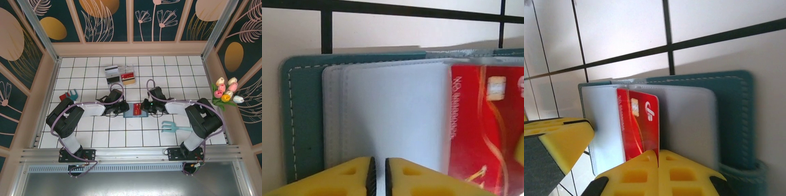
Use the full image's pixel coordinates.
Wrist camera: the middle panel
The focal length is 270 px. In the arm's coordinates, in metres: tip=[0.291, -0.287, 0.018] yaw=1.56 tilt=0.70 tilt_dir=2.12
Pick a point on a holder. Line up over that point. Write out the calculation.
Holder: at (300, 111)
Spot straight below the gripper: (373, 165)
Error right in the picture ≈ -0.025 m
Error up in the picture ≈ 0.023 m
Picture right, in the arm's axes = (cos(yaw), sin(yaw)) = (cos(1.56), sin(1.56)) = (0.011, 1.000)
Picture up, in the arm's axes = (-sin(yaw), cos(yaw)) = (-1.000, 0.011)
Move = error right * picture right + error up * picture up = -0.025 * (0.011, 1.000) + 0.023 * (-1.000, 0.011) = (-0.023, -0.025) m
Goal = tip + move = (0.291, -0.287) + (-0.023, -0.025) = (0.268, -0.312) m
Distance to move = sqrt((-0.023)^2 + (-0.025)^2) = 0.034 m
Lined up before the move (within 0.02 m)? 0.034 >= 0.02, so no
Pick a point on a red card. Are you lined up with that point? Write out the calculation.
Red card: at (493, 124)
Spot straight below the gripper: (373, 165)
Error right in the picture ≈ 0.061 m
Error up in the picture ≈ 0.006 m
Picture right, in the arm's axes = (cos(yaw), sin(yaw)) = (cos(1.56), sin(1.56)) = (0.011, 1.000)
Picture up, in the arm's axes = (-sin(yaw), cos(yaw)) = (-1.000, 0.011)
Move = error right * picture right + error up * picture up = 0.061 * (0.011, 1.000) + 0.006 * (-1.000, 0.011) = (-0.005, 0.061) m
Goal = tip + move = (0.291, -0.287) + (-0.005, 0.061) = (0.286, -0.226) m
Distance to move = sqrt((-0.005)^2 + 0.061^2) = 0.061 m
Lined up (within 0.02 m)? 0.061 >= 0.02, so no
